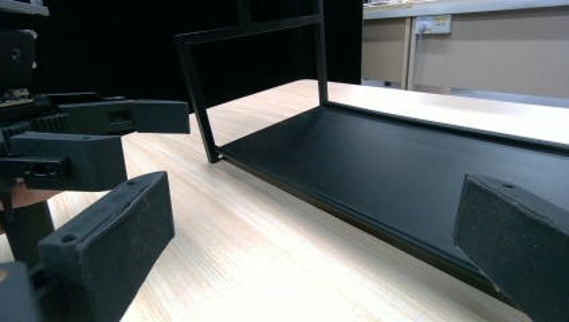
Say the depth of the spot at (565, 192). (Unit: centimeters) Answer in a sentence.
The spot at (565, 192) appears at a camera distance of 23.7 centimetres.

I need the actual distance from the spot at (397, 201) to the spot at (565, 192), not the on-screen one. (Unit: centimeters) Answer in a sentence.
The distance separating the spot at (397, 201) and the spot at (565, 192) is roughly 13.5 centimetres.

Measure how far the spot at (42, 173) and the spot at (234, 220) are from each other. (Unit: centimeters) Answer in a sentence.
In the real scene, the spot at (42, 173) and the spot at (234, 220) are separated by 16.1 centimetres, point to point.

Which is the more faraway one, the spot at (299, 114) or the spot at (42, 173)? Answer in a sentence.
Between the spot at (299, 114) and the spot at (42, 173), the greater distance from the camera belongs to the spot at (299, 114).

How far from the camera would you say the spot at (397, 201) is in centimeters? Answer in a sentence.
The spot at (397, 201) has a depth from the camera of 24.6 centimetres.

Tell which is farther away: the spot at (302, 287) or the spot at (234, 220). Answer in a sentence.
Of the spot at (302, 287) and the spot at (234, 220), the one farther from the camera is the spot at (234, 220).

